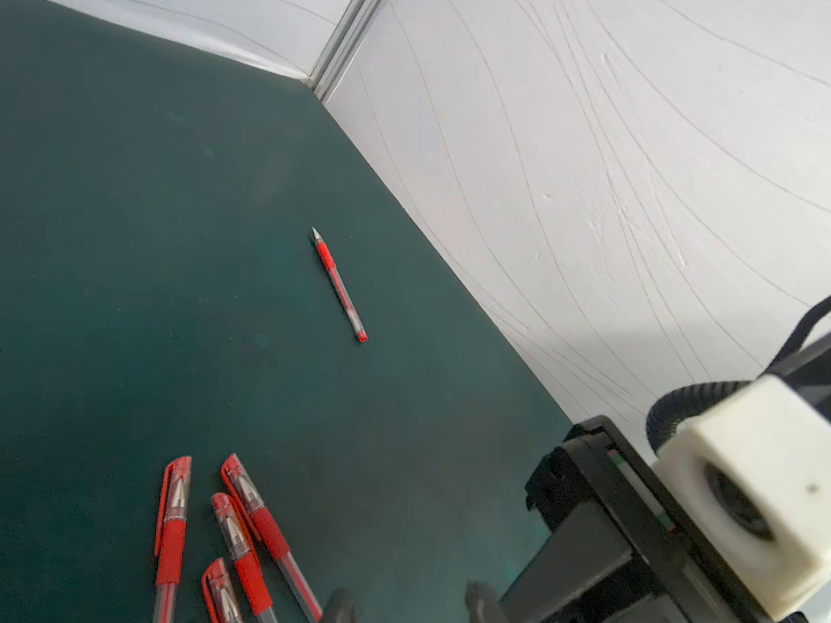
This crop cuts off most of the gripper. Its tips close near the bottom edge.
Counting only the direction the gripper points, the outermost pen at (323,250) is ahead of the jaw tips by 40.2 cm.
Centering the tool tip on the outermost pen at (323,250) calls for a sideways translation of 8.9 cm to the left.
